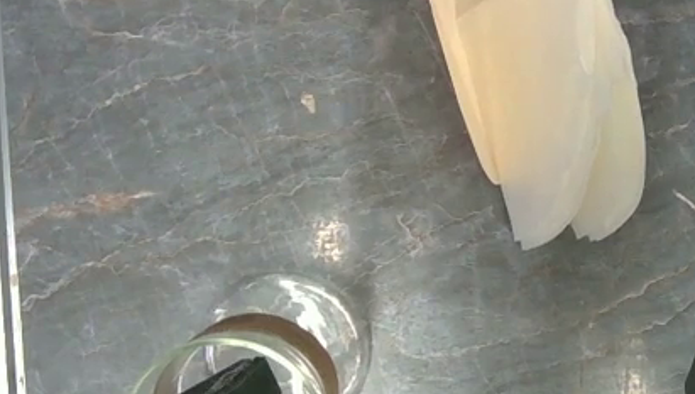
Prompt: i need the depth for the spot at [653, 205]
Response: Close to 38.1 cm.

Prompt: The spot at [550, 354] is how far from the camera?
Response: Estimated at 38.7 cm.

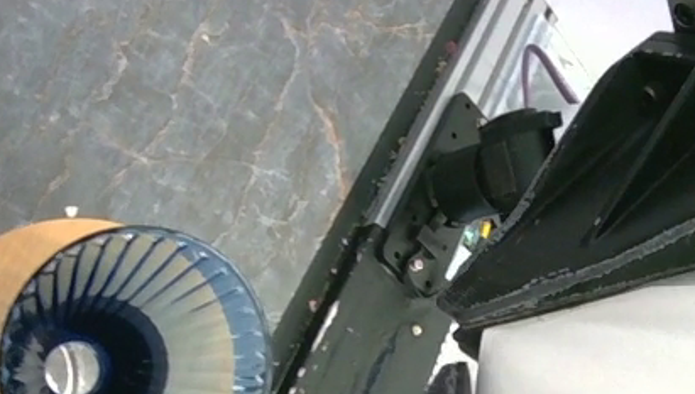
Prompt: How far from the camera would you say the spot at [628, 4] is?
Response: 78.0 cm or so.

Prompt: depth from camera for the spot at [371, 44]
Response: Approximately 65.1 cm.

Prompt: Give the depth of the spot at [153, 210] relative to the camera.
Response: 49.6 cm or so.

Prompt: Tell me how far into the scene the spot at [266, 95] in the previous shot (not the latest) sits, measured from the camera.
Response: I'd estimate 39.8 cm.

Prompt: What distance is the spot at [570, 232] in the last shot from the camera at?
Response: I'd estimate 15.9 cm.

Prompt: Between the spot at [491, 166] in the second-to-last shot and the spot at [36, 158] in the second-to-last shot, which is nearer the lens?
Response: The spot at [491, 166] in the second-to-last shot sits closer.

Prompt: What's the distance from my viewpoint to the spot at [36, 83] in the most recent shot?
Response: Its depth is about 47.1 cm.

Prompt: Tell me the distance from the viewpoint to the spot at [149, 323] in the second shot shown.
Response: Its depth is about 32.2 cm.

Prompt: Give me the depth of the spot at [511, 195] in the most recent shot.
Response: The depth is 55.4 cm.

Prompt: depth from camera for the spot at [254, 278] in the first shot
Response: It's about 40.1 cm away.

